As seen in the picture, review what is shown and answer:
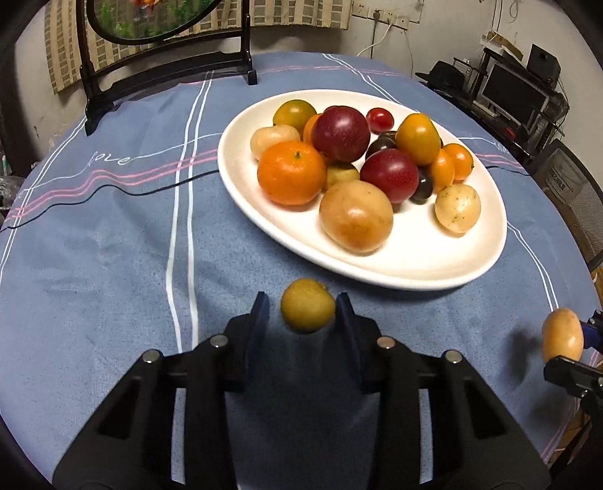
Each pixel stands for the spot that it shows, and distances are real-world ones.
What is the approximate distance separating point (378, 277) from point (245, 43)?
48.4 cm

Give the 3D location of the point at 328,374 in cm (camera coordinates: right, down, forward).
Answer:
(1.4, 6.8, 10.2)

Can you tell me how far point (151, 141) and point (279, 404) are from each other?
288 millimetres

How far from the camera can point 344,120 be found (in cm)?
13.0

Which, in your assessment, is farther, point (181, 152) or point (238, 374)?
point (181, 152)

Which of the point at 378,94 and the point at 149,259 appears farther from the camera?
the point at 378,94

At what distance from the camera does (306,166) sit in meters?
0.135

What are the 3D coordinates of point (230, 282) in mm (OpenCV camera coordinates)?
(-41, 25, 130)

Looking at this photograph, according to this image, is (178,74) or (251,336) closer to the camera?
(251,336)

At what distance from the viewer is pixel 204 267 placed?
13.4 centimetres

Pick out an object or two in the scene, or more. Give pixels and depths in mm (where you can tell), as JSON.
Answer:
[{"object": "white plate", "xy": [377, 270]}, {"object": "blue tablecloth", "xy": [94, 245]}, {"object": "small yellow-green fruit", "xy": [307, 305], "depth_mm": 108}]

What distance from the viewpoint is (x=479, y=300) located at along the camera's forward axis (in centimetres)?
12.5

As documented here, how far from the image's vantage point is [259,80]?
358mm

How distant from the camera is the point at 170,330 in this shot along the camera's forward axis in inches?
4.14

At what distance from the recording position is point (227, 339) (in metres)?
0.079

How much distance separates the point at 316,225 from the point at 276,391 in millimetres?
102

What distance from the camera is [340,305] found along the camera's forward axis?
0.356 feet

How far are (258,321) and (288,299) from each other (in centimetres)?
2.2
